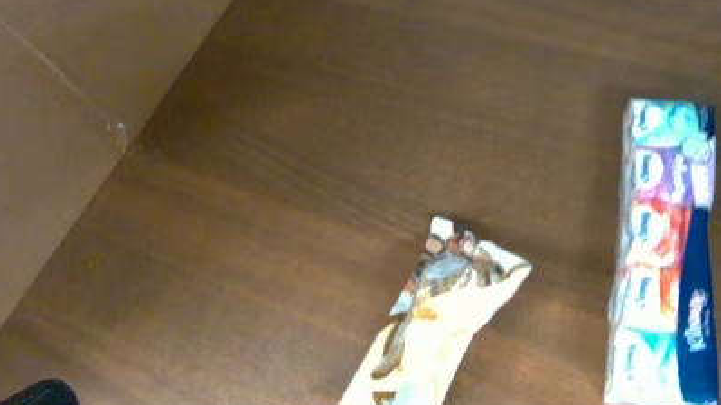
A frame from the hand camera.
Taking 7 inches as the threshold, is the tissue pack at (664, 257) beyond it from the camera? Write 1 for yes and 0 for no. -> 1
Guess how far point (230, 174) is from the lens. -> Around 25.6 inches.
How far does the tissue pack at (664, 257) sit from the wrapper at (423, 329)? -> Around 7.8 inches.
